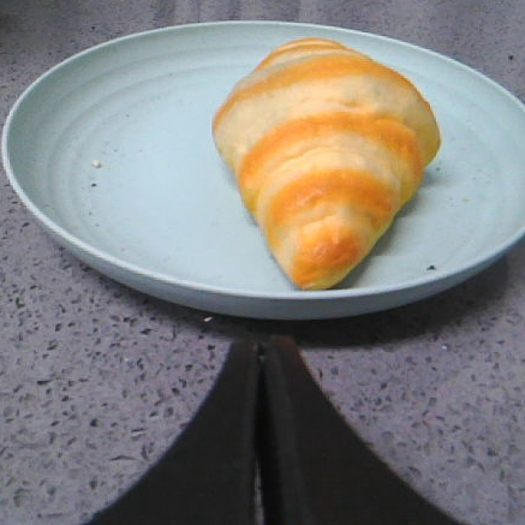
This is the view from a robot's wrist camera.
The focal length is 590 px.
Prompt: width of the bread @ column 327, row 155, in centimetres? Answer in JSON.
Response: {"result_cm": 7.3}

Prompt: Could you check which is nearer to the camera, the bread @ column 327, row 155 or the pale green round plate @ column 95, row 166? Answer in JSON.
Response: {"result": "bread"}

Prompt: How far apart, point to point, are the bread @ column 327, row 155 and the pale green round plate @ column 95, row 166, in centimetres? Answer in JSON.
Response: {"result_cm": 10.0}

